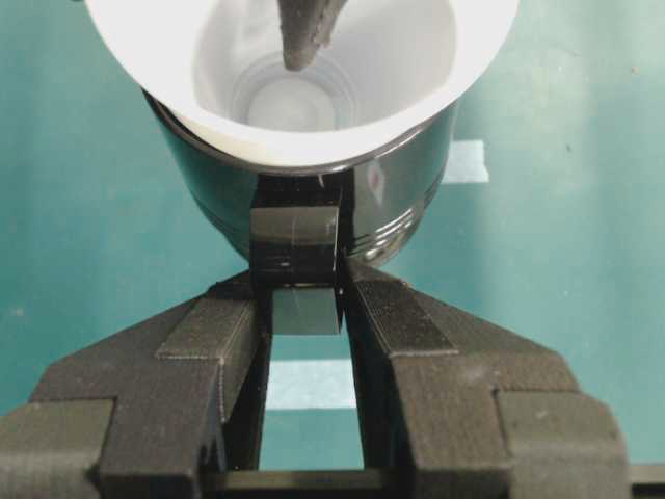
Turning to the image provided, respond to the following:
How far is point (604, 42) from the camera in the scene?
0.910 feet

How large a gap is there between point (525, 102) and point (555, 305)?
0.280ft

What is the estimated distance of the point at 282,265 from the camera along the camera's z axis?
0.409ft

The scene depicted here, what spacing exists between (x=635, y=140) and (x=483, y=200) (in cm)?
6.7

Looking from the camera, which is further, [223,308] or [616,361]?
[616,361]

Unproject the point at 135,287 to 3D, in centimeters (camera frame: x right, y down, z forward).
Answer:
(-7.1, 1.7, 26.0)

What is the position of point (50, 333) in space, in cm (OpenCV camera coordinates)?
(-10.4, 3.4, 25.8)

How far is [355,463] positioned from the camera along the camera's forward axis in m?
0.240

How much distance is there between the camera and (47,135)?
279 mm

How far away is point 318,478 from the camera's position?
7.5 centimetres

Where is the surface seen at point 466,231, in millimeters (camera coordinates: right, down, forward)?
(59, -5, 260)

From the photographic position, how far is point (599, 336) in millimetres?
247

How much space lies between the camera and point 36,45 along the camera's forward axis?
0.292 metres

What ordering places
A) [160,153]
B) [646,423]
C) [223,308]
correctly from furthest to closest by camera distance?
[160,153] > [646,423] > [223,308]

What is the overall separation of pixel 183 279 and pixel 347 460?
93 mm

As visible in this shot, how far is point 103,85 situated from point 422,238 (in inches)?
5.95

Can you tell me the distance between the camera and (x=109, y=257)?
0.866ft

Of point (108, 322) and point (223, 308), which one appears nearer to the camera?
point (223, 308)

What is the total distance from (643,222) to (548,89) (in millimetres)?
67

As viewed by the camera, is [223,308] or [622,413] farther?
[622,413]

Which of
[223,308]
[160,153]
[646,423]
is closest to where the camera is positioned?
[223,308]

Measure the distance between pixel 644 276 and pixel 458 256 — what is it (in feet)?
0.233

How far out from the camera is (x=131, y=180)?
0.272m
